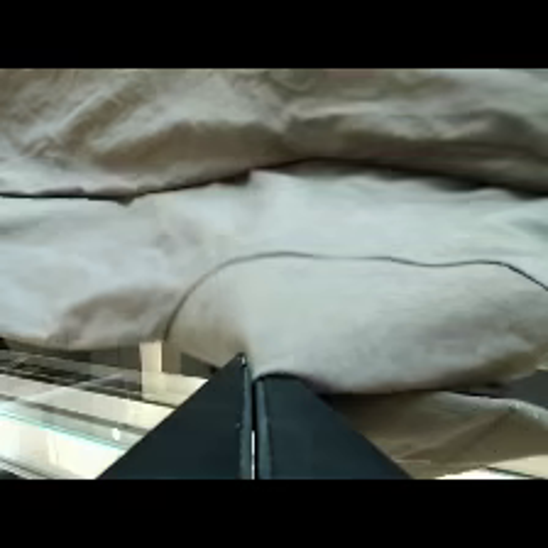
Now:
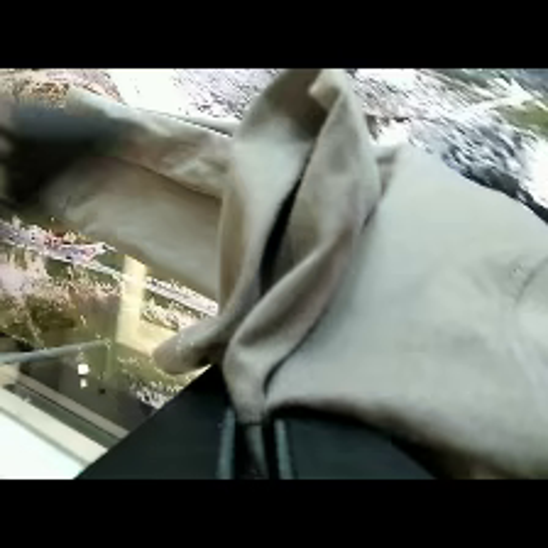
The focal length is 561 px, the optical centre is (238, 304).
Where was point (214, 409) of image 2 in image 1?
on the gripper
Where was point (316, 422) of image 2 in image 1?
on the gripper
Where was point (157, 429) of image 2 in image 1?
on the gripper
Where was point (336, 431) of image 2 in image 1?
on the gripper
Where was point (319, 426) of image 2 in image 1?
on the gripper
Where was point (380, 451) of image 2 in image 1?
on the gripper
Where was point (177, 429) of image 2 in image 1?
on the gripper
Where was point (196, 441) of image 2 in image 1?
on the gripper
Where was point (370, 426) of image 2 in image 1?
on the gripper
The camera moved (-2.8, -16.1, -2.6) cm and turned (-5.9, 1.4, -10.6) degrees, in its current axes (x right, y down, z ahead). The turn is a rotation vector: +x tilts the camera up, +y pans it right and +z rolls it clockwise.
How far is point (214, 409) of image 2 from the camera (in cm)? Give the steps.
In image 1: it moves with the camera, so can't triangulate
Estimated depth ≈ 12.3 cm
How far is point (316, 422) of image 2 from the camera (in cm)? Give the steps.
In image 1: it moves with the camera, so can't triangulate
Estimated depth ≈ 11.8 cm
